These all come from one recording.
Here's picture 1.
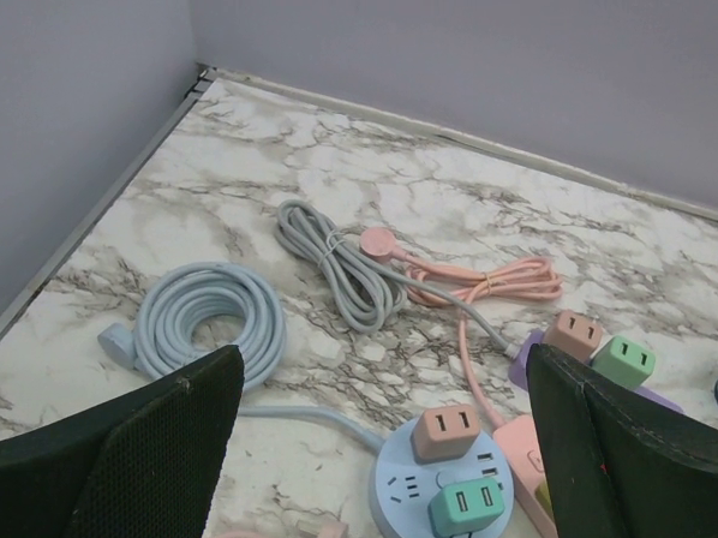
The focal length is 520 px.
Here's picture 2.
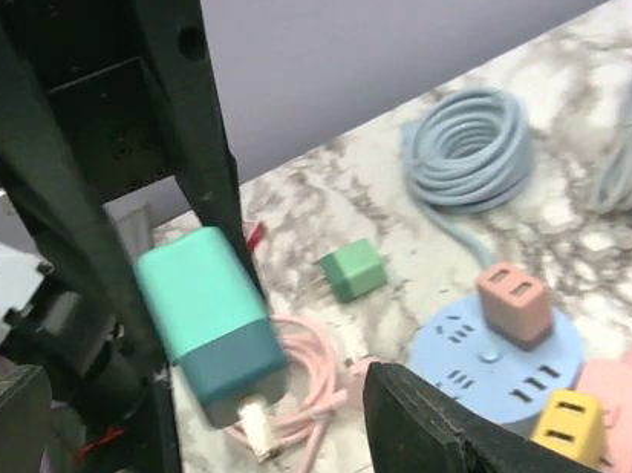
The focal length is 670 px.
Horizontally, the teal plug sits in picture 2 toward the left.
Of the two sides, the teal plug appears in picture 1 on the right.
